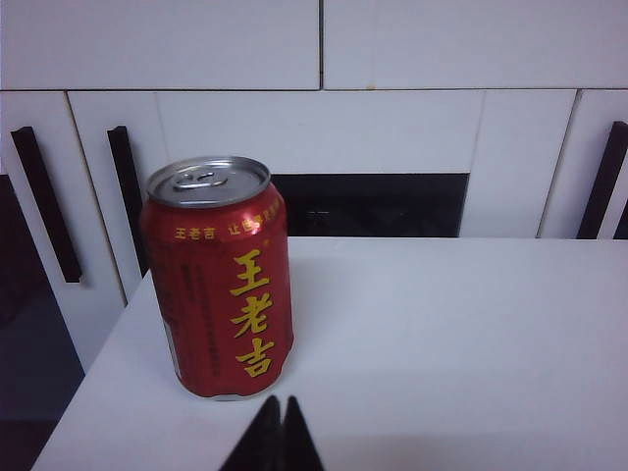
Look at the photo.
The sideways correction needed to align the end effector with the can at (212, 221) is 1.4 inches left.
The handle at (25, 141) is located 14.1 inches from the end effector's fingertips.
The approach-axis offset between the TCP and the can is 3.6 inches.
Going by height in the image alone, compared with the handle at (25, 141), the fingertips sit lower.
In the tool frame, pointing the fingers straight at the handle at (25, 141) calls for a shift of 9.0 inches left and 1.6 inches down.
